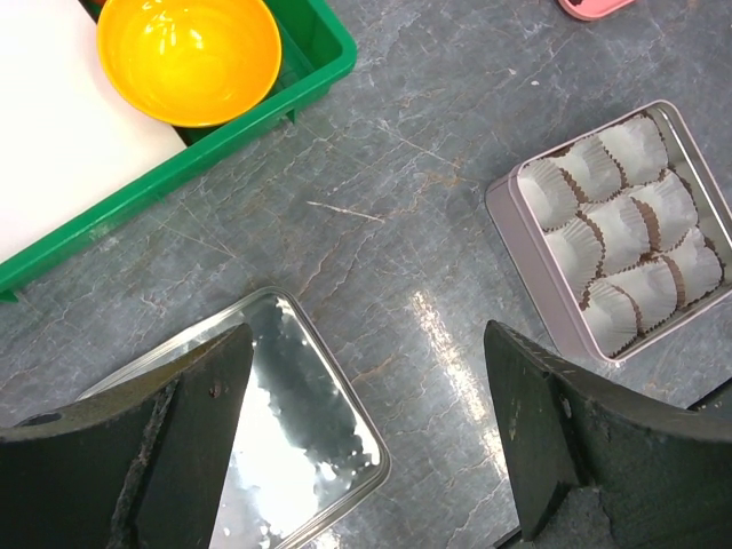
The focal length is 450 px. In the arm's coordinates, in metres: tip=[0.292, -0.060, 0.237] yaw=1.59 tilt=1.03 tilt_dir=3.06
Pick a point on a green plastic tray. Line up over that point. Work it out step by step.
Green plastic tray: at (318, 48)
Spot straight below the gripper: (325, 336)
Error right in the image ≈ -0.011 m
Error up in the image ≈ 0.233 m
Image right, in the arm's axes = (cos(yaw), sin(yaw)) = (cos(1.59), sin(1.59)) = (-0.019, 1.000)
Image up, in the arm's axes = (-sin(yaw), cos(yaw)) = (-1.000, -0.019)
Move = error right * image right + error up * image up = -0.011 * (-0.019, 1.000) + 0.233 * (-1.000, -0.019) = (-0.233, -0.015) m
Target = tip + move = (0.292, -0.060) + (-0.233, -0.015) = (0.059, -0.075) m
Length of the move = sqrt((-0.233)^2 + (-0.015)^2) = 0.233 m
Already lined up (within 0.02 m)? 0.233 >= 0.02, so no
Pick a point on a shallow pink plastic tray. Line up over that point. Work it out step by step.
Shallow pink plastic tray: at (519, 229)
Spot straight below the gripper: (325, 336)
Error right in the image ≈ 0.162 m
Error up in the image ≈ 0.090 m
Image right, in the arm's axes = (cos(yaw), sin(yaw)) = (cos(1.59), sin(1.59)) = (-0.019, 1.000)
Image up, in the arm's axes = (-sin(yaw), cos(yaw)) = (-1.000, -0.019)
Move = error right * image right + error up * image up = 0.162 * (-0.019, 1.000) + 0.090 * (-1.000, -0.019) = (-0.093, 0.160) m
Target = tip + move = (0.292, -0.060) + (-0.093, 0.160) = (0.199, 0.100) m
Length of the move = sqrt((-0.093)^2 + 0.160^2) = 0.185 m
Already lined up (within 0.02 m)? 0.185 >= 0.02, so no
